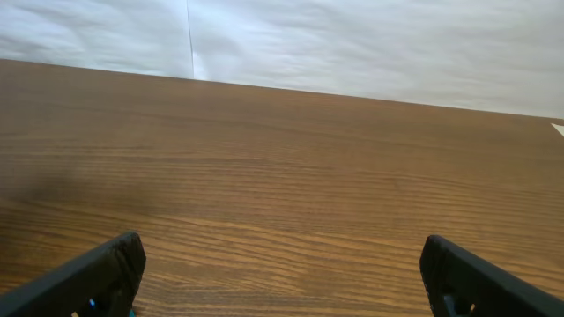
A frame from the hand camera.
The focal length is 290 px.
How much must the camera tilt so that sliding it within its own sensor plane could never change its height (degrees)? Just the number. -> 54
